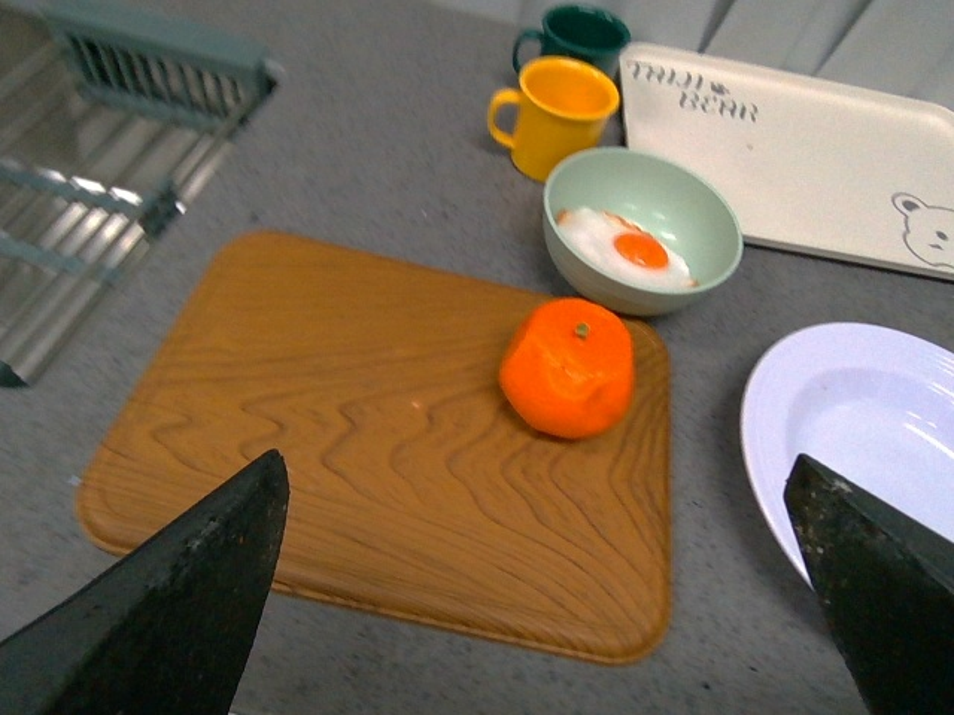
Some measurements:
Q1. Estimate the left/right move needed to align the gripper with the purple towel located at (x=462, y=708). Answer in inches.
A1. not found

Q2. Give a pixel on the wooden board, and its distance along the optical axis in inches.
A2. (x=342, y=432), 12.6 inches

